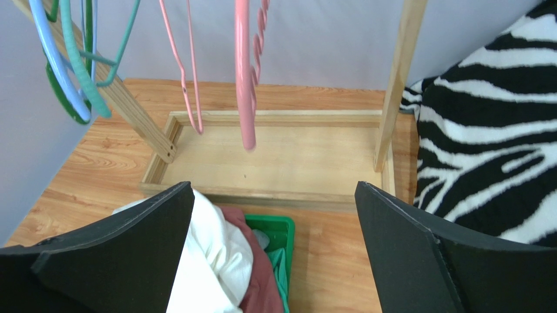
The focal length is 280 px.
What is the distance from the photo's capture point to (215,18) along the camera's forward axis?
2.261ft

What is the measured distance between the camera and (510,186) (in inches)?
14.00

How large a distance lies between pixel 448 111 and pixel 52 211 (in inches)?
37.16

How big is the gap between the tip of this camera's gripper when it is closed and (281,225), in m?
0.42

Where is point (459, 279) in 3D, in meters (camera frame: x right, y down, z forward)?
(0.043, 0.029, 0.065)

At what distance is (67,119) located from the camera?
0.85m

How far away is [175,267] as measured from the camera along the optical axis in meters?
0.12

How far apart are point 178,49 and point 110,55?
272 mm

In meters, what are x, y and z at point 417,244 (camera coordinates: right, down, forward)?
(0.043, 0.027, 0.084)

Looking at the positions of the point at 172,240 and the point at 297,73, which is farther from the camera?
the point at 297,73

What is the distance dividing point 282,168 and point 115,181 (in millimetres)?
449

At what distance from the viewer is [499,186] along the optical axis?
36.7cm

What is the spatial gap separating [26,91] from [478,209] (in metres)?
1.05

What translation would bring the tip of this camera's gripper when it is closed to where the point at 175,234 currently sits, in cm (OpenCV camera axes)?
(-4.3, 1.8, -2.6)

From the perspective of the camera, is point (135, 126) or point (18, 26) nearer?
point (135, 126)

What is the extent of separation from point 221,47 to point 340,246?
0.59 m

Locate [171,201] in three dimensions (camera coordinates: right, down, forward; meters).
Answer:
(-0.044, 0.020, 0.120)

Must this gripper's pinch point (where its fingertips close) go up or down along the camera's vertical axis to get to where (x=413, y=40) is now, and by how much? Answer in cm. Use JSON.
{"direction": "up", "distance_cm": 15.8}

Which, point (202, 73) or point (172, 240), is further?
point (202, 73)

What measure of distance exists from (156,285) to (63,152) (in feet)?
3.15

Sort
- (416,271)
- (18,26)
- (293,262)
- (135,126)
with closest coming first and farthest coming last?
(416,271) < (293,262) < (135,126) < (18,26)

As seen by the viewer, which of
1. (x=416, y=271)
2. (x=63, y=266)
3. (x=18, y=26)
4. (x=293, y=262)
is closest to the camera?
(x=63, y=266)

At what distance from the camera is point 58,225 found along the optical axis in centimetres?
69.5

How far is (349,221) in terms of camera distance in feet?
1.89

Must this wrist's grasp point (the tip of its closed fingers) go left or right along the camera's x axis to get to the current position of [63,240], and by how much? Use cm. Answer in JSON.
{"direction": "left", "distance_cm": 5.6}

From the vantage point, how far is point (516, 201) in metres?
0.34

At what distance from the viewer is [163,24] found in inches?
29.20
